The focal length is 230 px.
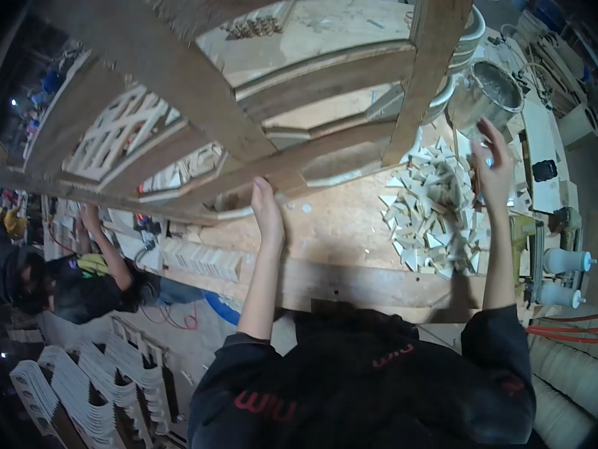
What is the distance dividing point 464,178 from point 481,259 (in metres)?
0.198

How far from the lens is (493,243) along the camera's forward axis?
259 millimetres

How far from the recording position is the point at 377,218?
536 millimetres

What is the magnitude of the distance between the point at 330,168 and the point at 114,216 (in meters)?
0.604

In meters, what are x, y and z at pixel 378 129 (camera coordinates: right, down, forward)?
(0.122, -0.146, 0.318)

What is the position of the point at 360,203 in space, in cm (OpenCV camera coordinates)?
(15.1, -5.3, 54.9)

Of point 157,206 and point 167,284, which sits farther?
point 167,284

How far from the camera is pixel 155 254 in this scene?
0.601 m

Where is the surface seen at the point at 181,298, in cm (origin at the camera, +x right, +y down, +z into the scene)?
(-56.0, 34.8, 95.0)

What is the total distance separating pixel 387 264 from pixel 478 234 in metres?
0.238

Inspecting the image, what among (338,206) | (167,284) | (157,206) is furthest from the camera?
(167,284)

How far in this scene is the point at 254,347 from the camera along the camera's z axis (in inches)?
12.51

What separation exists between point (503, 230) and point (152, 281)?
104.0cm

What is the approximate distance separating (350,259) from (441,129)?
44.2 cm

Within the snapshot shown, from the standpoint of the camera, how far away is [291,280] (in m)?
0.521

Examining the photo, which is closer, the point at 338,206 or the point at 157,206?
the point at 157,206

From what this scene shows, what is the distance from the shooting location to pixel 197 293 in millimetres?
1037

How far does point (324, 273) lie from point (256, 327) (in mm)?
218

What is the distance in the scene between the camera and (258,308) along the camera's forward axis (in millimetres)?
350

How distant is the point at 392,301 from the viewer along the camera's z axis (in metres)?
0.468

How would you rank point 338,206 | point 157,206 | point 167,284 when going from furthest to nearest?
1. point 167,284
2. point 338,206
3. point 157,206

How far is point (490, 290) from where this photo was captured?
0.264 metres
